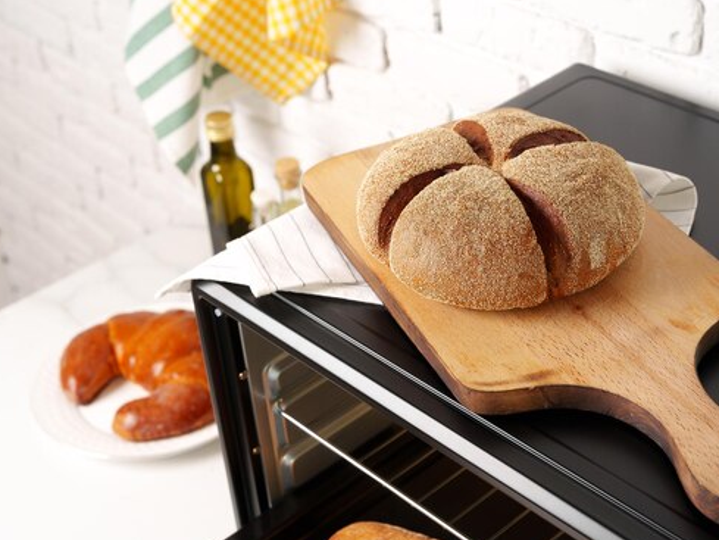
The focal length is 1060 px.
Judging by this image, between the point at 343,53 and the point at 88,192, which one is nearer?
the point at 343,53

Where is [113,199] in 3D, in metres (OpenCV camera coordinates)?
(-0.51, -0.15, 2.21)

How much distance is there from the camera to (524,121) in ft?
2.74

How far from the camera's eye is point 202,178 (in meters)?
1.54

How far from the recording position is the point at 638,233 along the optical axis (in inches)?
30.7

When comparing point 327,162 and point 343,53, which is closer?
point 327,162

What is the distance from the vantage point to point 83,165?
7.31 feet

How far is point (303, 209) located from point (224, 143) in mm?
566

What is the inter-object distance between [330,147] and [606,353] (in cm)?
95

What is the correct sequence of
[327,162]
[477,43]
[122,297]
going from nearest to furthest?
1. [327,162]
2. [477,43]
3. [122,297]

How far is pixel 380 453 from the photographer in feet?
3.51

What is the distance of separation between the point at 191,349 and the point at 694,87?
74 cm

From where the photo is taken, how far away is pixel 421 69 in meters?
1.40

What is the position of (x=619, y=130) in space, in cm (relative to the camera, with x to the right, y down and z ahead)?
(26, -14, 104)

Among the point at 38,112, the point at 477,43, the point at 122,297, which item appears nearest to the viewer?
the point at 477,43

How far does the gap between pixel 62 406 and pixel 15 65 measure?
103 centimetres

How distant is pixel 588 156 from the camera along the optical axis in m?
0.78

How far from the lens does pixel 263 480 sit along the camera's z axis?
3.40ft

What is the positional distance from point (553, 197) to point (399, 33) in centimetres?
71

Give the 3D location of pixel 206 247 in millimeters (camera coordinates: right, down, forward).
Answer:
(-268, -39, 1860)

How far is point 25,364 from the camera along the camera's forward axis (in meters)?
1.62

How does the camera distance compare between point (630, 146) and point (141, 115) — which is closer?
point (630, 146)

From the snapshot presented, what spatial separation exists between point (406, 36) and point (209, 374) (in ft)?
2.03
